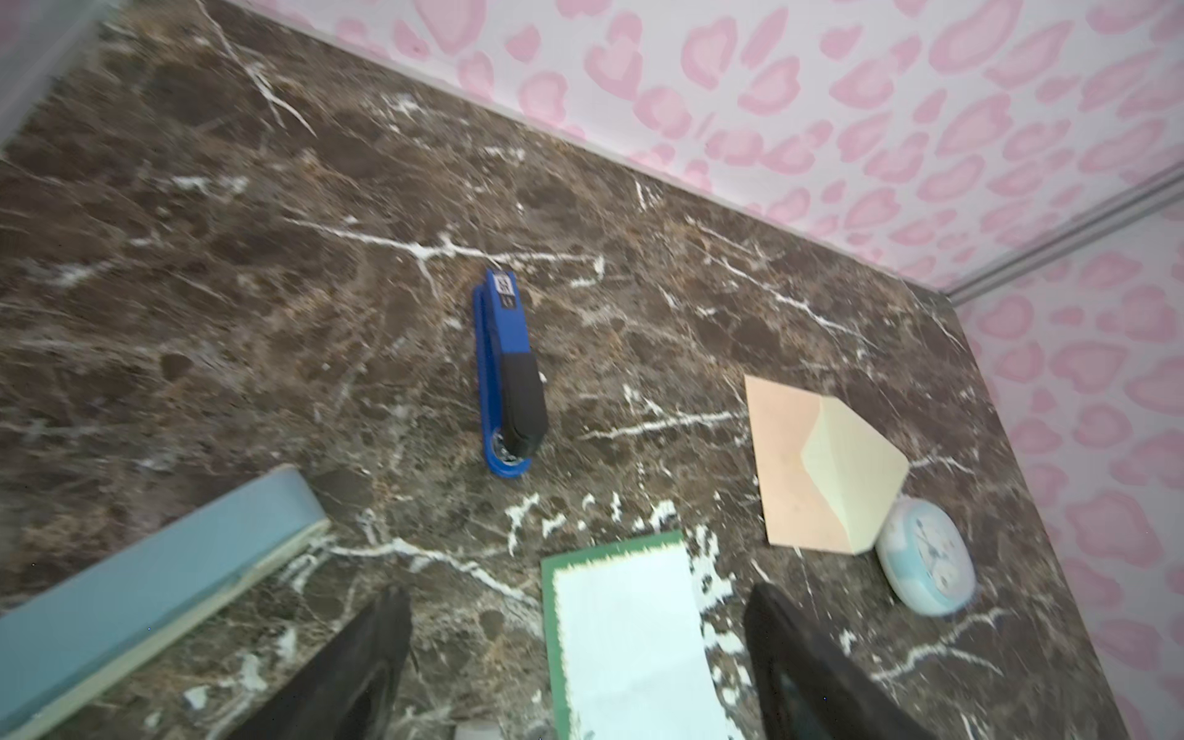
Determine whether the envelope is narrower than 0.2 metres. Answer: Yep.
what is distance between the envelope located at column 832, row 471 and the small clock located at column 922, row 553
Tell me briefly. Answer: Best guess: 0.099 metres.
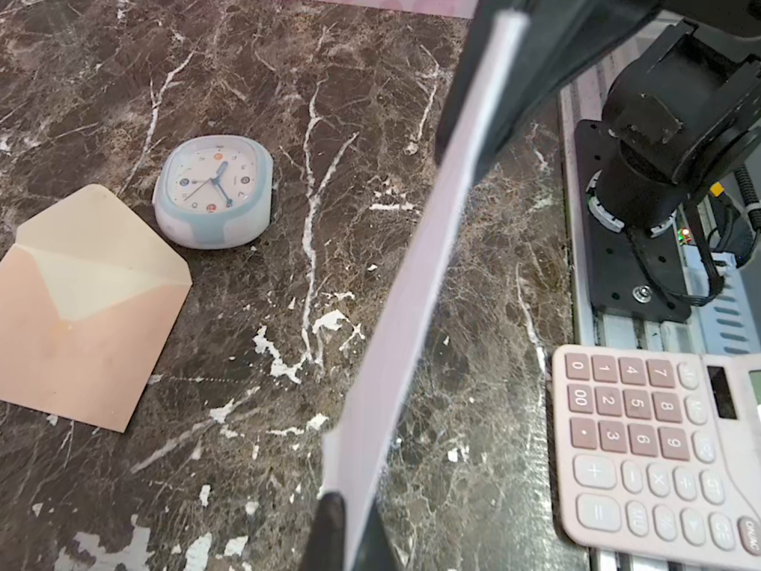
Determine whether the small clock is narrower than 0.05 metres. Answer: Nope.
what is distance between the envelope located at column 56, row 340 and the small clock located at column 215, row 181
Tell me briefly. Answer: Best guess: 0.162 metres.
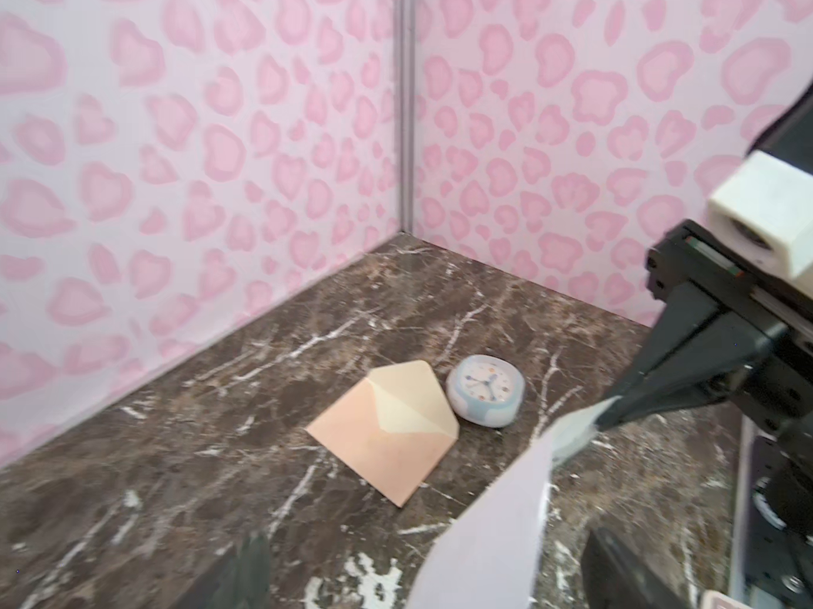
what is distance between the small clock located at column 484, row 379 and the envelope located at column 390, row 429
Tell me briefly. Answer: Best guess: 0.141 metres.
